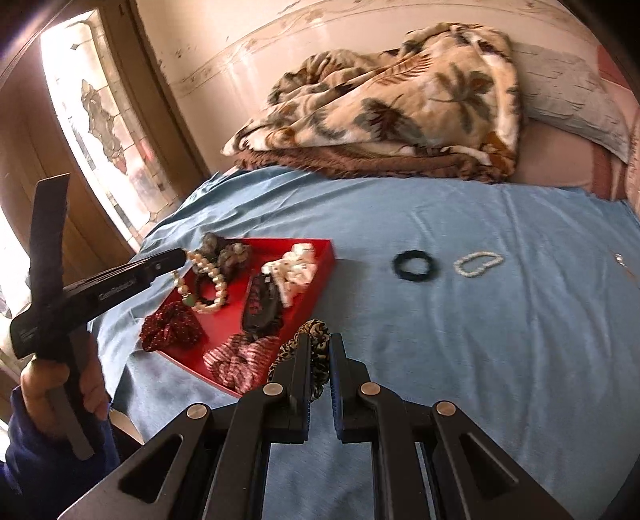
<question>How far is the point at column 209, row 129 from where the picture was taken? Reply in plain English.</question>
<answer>Along the camera's viewing axis, the point at column 209, row 129 is 1.023 m out.</answer>
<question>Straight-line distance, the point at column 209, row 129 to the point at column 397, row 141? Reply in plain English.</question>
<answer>Measured in 3D, the distance from the point at column 209, row 129 to the point at column 397, row 141 is 1.044 m.</answer>
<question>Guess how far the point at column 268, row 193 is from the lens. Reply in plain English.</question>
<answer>The point at column 268, row 193 appears at a camera distance of 0.581 m.</answer>
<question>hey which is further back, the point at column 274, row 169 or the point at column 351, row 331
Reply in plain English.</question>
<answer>Of the two, the point at column 274, row 169 and the point at column 351, row 331, the farther is the point at column 274, row 169.</answer>
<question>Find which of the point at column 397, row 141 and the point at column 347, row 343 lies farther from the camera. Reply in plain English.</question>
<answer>Comparing the point at column 347, row 343 and the point at column 397, row 141, the more distant object is the point at column 397, row 141.</answer>
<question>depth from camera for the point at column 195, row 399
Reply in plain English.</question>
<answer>The distance between the lens and the point at column 195, row 399 is 0.242 m.</answer>
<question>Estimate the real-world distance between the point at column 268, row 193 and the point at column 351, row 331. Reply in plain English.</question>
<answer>The Euclidean distance from the point at column 268, row 193 to the point at column 351, row 331 measures 0.442 m.</answer>
